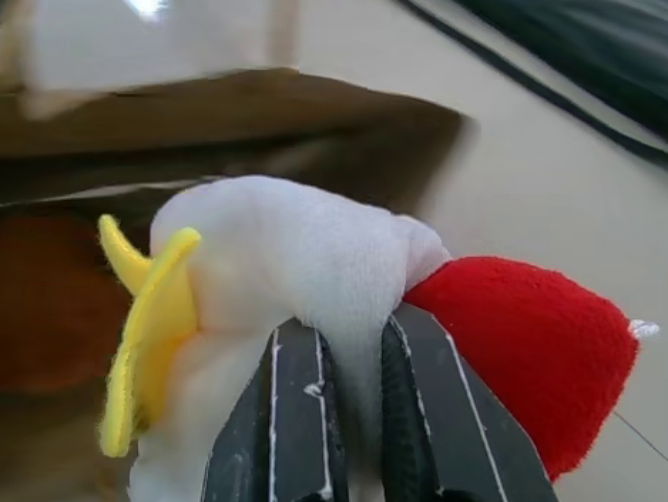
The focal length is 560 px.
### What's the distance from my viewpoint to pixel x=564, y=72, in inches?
Estimated at 18.3 inches.

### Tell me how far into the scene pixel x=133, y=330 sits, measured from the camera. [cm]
Roughly 10.0 centimeters from the viewpoint.

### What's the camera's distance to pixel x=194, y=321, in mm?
That's 108 millimeters.

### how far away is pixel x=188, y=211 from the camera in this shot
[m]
Maybe 0.113 meters.

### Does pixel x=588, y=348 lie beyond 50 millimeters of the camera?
Yes.

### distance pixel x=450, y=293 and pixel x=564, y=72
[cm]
Close to 42.7 centimeters.

